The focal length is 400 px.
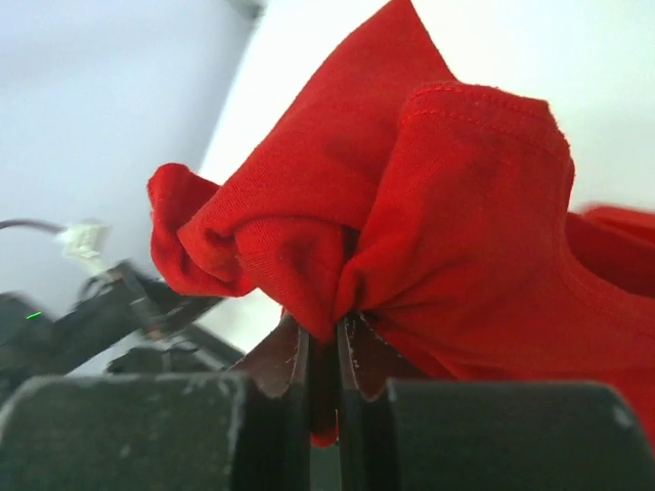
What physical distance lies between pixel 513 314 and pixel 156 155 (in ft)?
2.899

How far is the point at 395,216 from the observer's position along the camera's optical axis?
0.111 m

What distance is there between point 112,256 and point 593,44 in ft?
2.928

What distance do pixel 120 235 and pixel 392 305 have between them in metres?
0.857

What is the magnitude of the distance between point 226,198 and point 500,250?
84 millimetres

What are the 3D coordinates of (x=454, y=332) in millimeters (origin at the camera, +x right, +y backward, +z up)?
(42, -131, -27)

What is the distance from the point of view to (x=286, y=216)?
10.9cm

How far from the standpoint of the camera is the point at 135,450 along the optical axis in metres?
0.029

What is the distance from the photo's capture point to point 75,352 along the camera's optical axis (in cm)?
42.1

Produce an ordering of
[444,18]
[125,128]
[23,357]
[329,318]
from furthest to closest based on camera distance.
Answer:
[125,128]
[444,18]
[23,357]
[329,318]

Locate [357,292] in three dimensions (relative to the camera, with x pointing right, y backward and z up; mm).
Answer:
(8, -113, -12)

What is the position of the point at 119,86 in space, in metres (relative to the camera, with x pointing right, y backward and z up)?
(-0.412, -0.777, 0.325)

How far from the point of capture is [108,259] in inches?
32.86

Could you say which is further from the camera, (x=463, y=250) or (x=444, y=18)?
(x=444, y=18)

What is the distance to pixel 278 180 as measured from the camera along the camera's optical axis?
0.111 metres

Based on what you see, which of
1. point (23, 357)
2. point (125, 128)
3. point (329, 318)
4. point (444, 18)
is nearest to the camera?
point (329, 318)

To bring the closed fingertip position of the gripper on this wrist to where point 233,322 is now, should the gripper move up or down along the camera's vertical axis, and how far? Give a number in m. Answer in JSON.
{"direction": "down", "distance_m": 0.100}

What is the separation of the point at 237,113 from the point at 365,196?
0.775 metres

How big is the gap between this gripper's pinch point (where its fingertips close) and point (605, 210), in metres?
0.323

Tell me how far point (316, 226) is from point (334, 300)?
21 millimetres

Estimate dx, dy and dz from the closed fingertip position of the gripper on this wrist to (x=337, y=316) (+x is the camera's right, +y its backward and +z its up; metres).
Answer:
(0.004, 0.038, -0.001)

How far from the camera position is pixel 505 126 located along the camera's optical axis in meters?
0.113

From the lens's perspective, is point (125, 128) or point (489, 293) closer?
point (489, 293)

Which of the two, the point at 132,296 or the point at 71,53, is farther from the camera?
the point at 71,53

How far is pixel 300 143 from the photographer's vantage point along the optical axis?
0.117 m

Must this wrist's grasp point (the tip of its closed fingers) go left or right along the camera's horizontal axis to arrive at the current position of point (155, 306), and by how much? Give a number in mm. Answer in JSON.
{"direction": "left", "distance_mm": 187}

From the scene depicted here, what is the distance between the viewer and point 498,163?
11.5 cm
